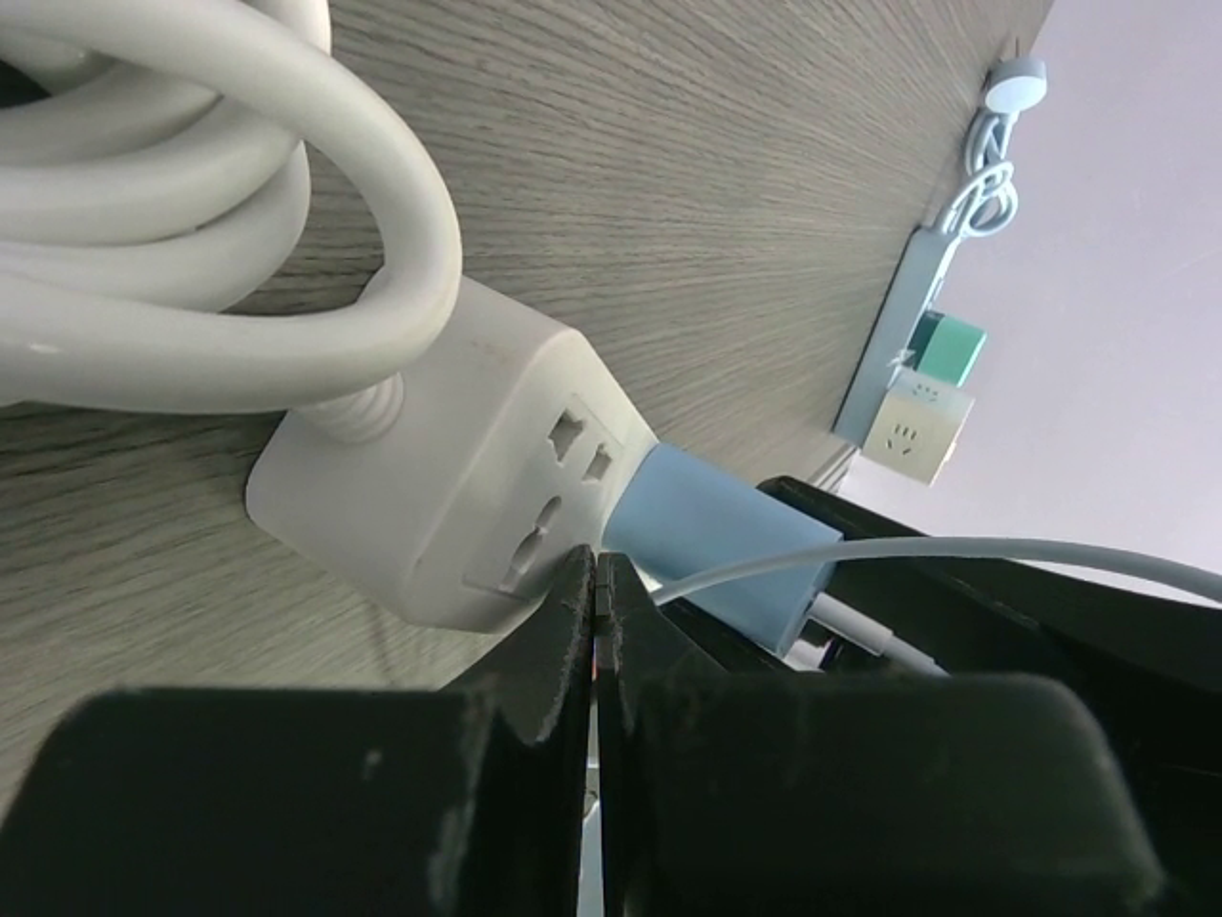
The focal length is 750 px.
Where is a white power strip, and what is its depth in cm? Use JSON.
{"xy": [516, 444], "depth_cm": 10.8}
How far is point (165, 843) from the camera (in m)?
0.029
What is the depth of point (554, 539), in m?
0.133
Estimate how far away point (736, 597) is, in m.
0.147
